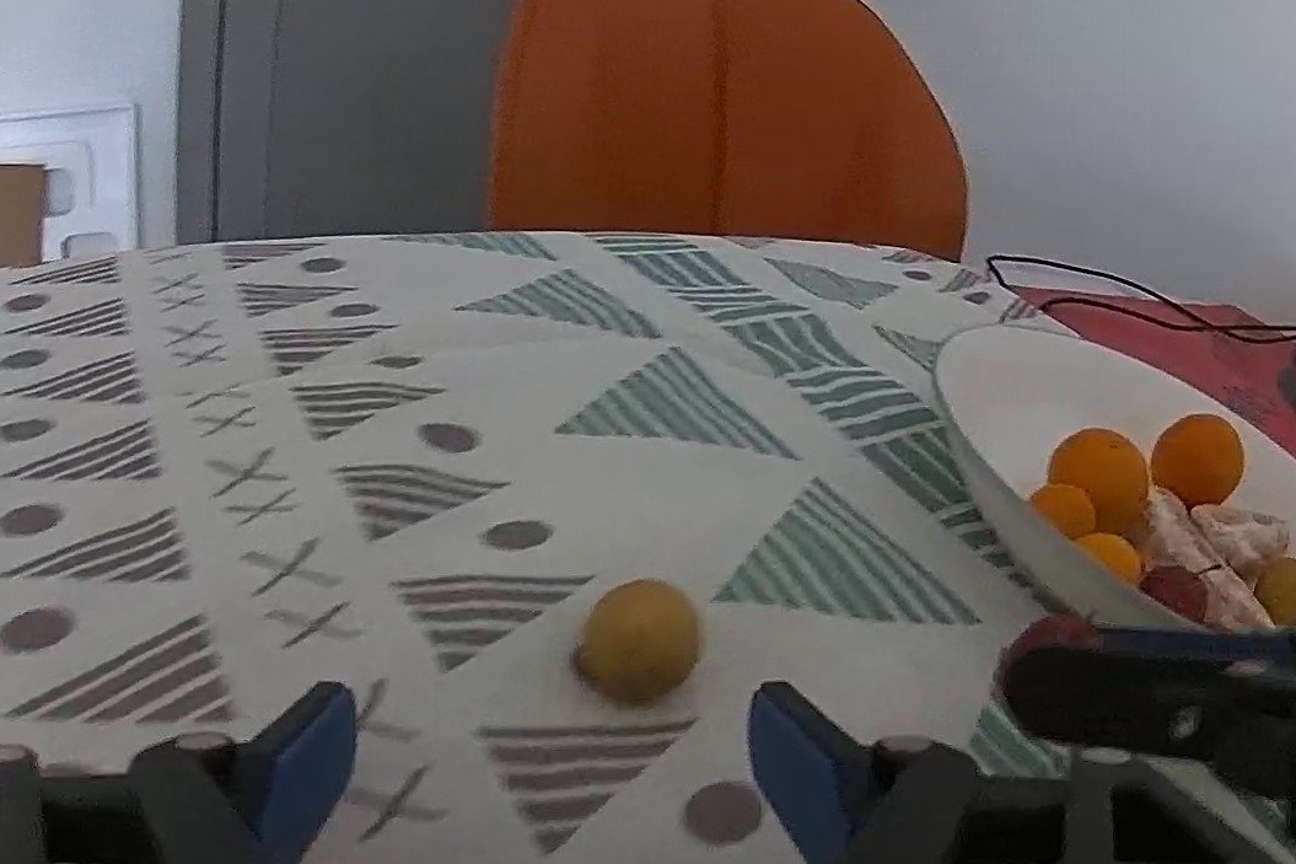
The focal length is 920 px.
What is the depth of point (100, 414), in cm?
25.5
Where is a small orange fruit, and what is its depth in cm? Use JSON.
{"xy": [1103, 463], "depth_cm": 26.6}
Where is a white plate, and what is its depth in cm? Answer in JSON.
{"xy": [1014, 391], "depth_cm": 32.2}
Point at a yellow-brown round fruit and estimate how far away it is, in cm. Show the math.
Pixel: (639, 636)
Opposite edges: (613, 698), (669, 585)
Size in the image = √((669 - 613)² + (698 - 585)²) = 126 px
Physical size ≈ 2.8 cm
Distance from the camera = focal length · physical size / size in the image = 920 · 2.8 / 126 = 20.4 cm
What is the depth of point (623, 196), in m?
0.667
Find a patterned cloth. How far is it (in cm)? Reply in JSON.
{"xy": [86, 513], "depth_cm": 21.8}
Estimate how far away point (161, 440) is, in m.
0.250
